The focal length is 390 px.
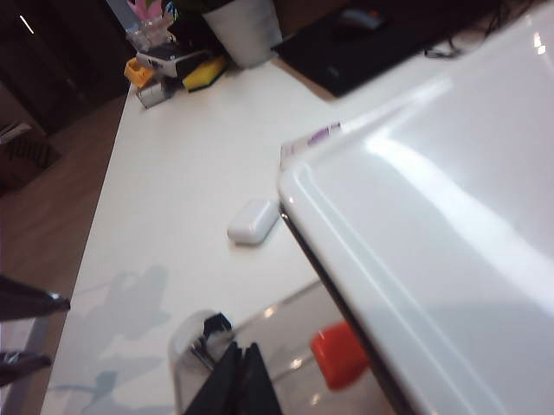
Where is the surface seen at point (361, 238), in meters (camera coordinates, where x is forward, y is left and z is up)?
(0.113, -0.023, -0.009)

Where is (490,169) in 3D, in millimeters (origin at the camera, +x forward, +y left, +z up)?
(112, -59, 11)

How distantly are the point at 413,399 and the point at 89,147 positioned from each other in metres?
4.179

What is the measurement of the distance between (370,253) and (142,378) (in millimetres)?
294

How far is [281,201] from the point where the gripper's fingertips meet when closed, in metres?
0.065

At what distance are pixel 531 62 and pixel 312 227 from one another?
0.325 ft

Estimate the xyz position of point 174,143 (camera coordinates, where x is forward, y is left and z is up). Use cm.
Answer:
(73.7, 20.1, 11.8)

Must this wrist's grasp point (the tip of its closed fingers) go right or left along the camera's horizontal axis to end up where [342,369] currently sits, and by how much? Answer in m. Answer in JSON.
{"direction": "right", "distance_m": 0.027}

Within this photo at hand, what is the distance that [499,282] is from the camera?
87 millimetres

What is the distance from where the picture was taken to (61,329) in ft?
1.561

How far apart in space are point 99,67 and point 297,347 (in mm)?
4985

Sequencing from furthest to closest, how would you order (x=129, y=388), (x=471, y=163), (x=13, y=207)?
(x=13, y=207)
(x=129, y=388)
(x=471, y=163)

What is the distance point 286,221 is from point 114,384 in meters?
0.283

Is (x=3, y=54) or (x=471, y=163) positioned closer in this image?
(x=471, y=163)

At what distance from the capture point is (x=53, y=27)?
4.211 metres

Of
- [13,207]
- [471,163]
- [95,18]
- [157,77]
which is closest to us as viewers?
[471,163]

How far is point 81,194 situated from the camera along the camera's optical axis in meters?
2.932

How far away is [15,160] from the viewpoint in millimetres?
3637

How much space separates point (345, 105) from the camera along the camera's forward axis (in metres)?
0.548

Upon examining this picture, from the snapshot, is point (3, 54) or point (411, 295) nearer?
point (411, 295)

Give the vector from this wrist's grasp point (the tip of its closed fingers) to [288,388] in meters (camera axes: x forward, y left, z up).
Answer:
(0.175, -0.014, -0.088)

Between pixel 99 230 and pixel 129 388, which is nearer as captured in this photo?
pixel 129 388

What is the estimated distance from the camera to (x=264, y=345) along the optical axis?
0.304 meters

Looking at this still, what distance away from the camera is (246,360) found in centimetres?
9.3

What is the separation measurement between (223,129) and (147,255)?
29.0cm

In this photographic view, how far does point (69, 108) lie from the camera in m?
4.729

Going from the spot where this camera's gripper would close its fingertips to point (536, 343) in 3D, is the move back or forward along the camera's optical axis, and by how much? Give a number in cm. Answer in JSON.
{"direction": "back", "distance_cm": 2.1}
